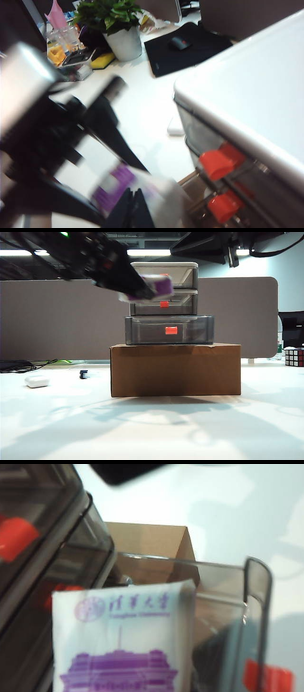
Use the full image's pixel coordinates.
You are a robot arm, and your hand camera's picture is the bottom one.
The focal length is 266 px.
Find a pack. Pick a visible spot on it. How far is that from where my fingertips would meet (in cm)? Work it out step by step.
Where the fingertips would meet: pixel (130, 684), depth: about 9.5 cm
Pack: pixel (121, 661), depth: about 8.3 cm
Forward = object depth - fingertip depth = 8.3 - 9.5 = -1.2 cm
Right of the fingertips: about -0.1 cm
Down from the fingertips: about -1.2 cm
Straight-line distance = sqrt(forward^2 + right^2 + down^2) = sqrt((-1.2)^2 + (-0.1)^2 + (-1.2)^2) = 1.7 cm
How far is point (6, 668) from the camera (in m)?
0.126
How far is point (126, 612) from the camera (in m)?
0.090
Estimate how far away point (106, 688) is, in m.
0.081
